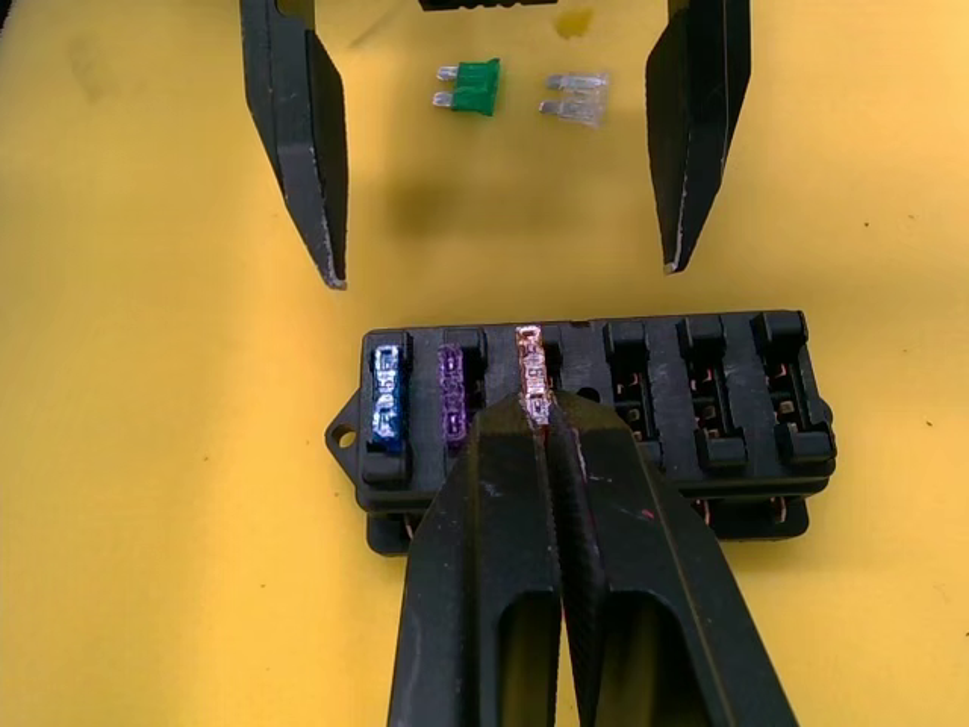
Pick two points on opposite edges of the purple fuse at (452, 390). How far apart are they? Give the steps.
Actual span ≈ 2.1 cm
Opposite edges: (450, 344), (455, 447)
Span in pixels = √((455 - 450)² + (447 - 344)²) = 103 px
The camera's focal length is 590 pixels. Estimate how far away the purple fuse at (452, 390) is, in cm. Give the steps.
Depth = focal length × actual span / span in pixels = 590 × 2.1 / 103 = 12.0 cm
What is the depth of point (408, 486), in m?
0.11
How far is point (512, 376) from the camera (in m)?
0.12
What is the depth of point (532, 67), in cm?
17.8
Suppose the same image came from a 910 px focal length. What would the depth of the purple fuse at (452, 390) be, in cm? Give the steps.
Depth = focal length × actual span / span in pixels = 910 × 2.1 / 103 = 18.6 cm
